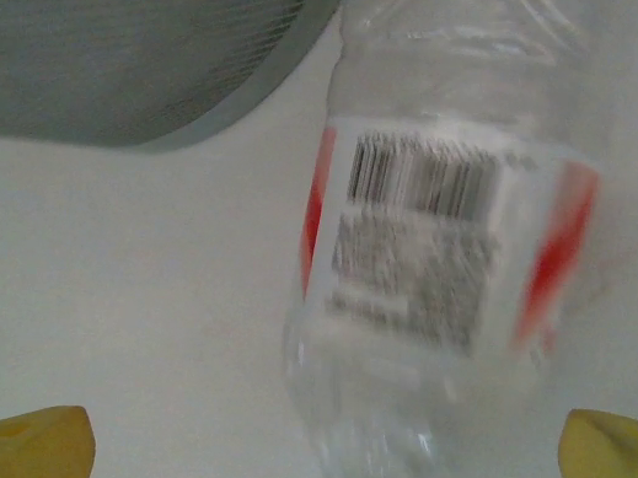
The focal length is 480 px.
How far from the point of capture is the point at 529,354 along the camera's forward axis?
9.7 cm

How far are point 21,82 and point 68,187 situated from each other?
0.12 metres

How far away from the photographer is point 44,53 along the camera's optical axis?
12.8cm

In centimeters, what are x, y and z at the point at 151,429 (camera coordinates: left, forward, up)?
(7.5, 21.4, -8.6)

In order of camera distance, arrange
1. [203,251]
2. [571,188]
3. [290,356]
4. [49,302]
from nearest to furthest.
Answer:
[571,188] → [290,356] → [203,251] → [49,302]

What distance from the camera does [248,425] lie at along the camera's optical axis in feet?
0.61

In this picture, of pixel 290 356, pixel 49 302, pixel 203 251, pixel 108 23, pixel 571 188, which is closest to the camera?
pixel 571 188

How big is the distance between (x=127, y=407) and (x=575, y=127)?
21.3 cm

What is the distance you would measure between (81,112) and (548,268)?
14.2cm

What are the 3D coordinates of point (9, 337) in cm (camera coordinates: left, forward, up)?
(17.4, 26.7, -5.5)

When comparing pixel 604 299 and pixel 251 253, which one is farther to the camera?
pixel 251 253

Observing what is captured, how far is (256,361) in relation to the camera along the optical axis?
0.18m

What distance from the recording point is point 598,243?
5.15 inches

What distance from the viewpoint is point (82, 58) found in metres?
0.13

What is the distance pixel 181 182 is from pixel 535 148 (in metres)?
0.15

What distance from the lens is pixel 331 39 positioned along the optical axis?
0.17 metres

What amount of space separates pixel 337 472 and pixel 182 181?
0.13m

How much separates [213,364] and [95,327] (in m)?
0.07

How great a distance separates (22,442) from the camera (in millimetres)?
74

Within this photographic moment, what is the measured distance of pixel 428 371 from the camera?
0.329ft

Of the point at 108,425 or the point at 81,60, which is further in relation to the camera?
the point at 108,425

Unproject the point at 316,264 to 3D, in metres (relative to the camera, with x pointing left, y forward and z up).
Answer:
(0.001, 0.112, -0.006)

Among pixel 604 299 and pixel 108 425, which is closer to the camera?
pixel 604 299
